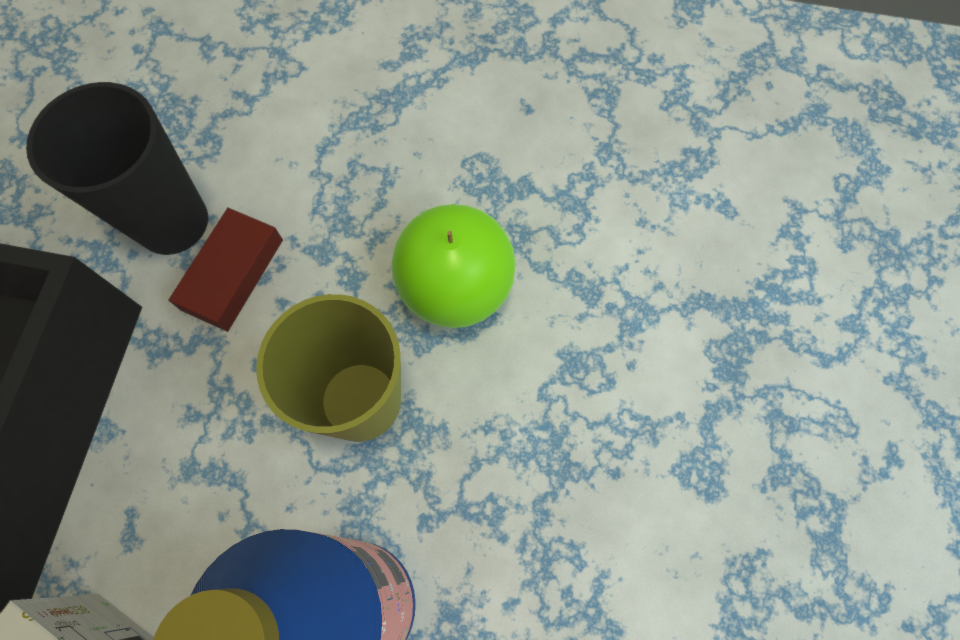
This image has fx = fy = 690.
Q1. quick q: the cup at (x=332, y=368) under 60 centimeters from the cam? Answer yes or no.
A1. yes

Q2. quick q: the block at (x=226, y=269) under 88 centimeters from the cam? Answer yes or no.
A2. yes

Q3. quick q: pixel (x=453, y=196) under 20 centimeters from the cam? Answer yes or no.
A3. no

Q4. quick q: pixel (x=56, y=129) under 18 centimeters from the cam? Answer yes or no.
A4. no

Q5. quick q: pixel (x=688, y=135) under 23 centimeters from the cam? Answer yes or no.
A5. no

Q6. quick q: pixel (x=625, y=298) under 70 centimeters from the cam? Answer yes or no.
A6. yes

